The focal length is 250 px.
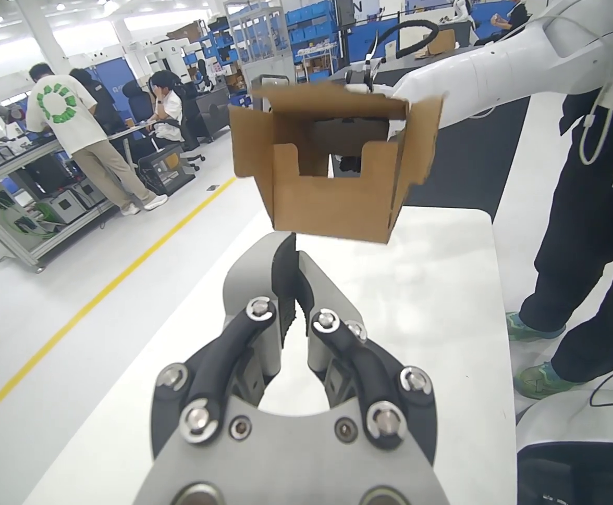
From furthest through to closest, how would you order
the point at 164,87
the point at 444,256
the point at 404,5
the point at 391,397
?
the point at 404,5, the point at 164,87, the point at 444,256, the point at 391,397

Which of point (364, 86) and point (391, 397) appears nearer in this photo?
point (391, 397)

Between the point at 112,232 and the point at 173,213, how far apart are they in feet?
2.140

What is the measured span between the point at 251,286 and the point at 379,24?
25.438 feet

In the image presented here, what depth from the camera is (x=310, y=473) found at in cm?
5.3

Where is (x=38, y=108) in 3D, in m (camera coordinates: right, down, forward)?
(-2.173, -1.178, 1.736)

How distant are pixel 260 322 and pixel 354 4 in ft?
26.642

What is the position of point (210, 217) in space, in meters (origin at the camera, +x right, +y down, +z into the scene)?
(-0.831, -0.301, 2.121)

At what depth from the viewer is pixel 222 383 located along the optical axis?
0.067 metres

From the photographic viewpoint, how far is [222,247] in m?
1.780

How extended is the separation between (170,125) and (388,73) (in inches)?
113.35

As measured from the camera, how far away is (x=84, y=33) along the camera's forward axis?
14.620 ft

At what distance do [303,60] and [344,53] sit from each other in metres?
0.991

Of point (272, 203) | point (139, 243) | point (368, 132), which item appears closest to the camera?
point (272, 203)

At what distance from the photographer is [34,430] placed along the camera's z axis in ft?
3.255

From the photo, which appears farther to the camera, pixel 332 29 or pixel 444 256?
pixel 332 29

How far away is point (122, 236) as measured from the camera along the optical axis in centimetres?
219.1

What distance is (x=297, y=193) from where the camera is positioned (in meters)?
0.160

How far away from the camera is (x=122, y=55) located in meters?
4.939

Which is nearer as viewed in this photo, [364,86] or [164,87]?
[364,86]

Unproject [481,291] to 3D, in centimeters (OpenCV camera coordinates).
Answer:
(29.4, 6.6, 42.2)

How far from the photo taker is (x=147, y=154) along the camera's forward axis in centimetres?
268.5

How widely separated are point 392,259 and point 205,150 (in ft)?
13.093
